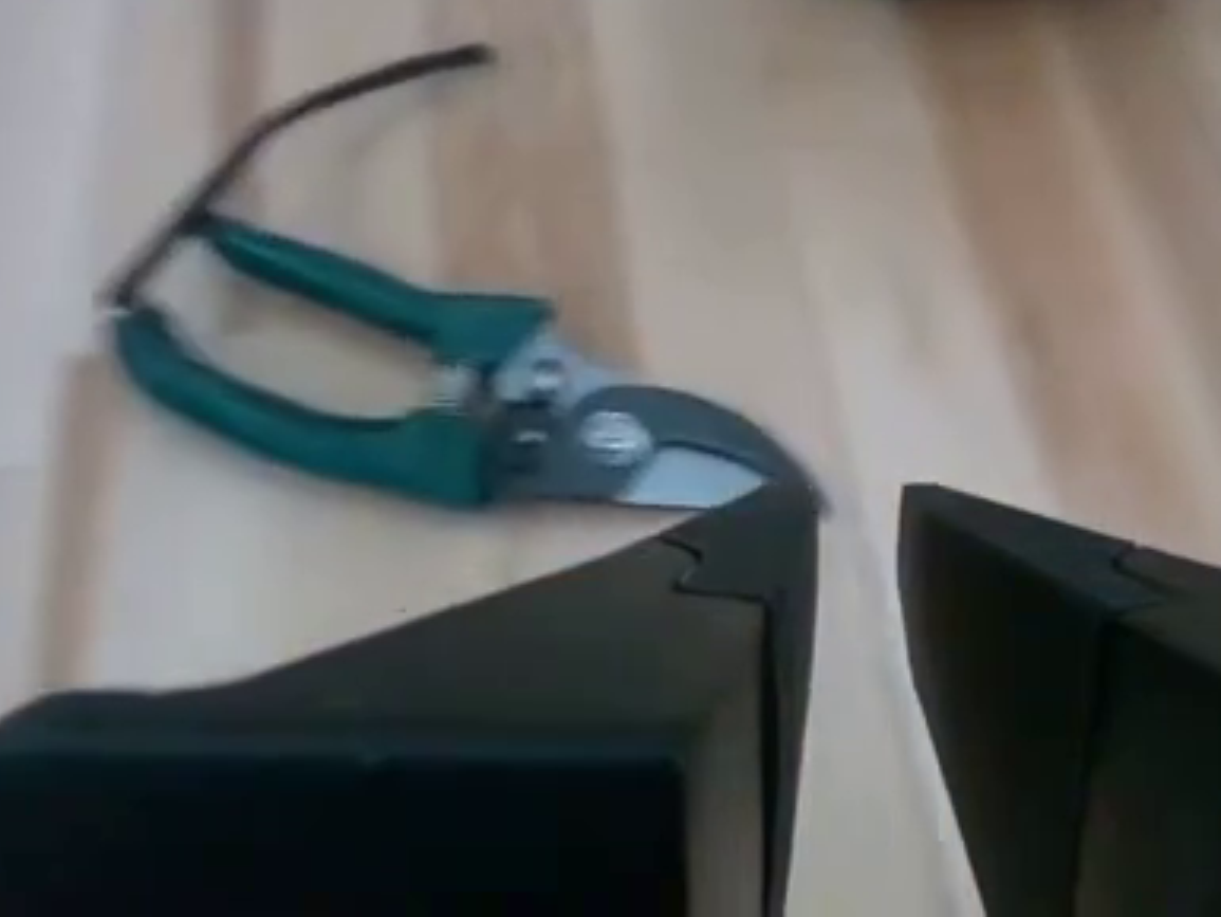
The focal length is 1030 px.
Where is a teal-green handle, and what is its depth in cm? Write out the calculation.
Position in the image: (467, 328)
Edge pixels: (226, 262), (524, 340)
Span in pixels = √((524 − 226)² + (340 − 262)²) = 308 px
True span ≈ 7.3 cm
Distance = focal length × true span / span in pixels = 1030 × 7.3 / 308 = 24.4 cm
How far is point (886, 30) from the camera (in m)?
0.294
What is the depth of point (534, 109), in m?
0.277
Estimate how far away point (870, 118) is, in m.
0.280
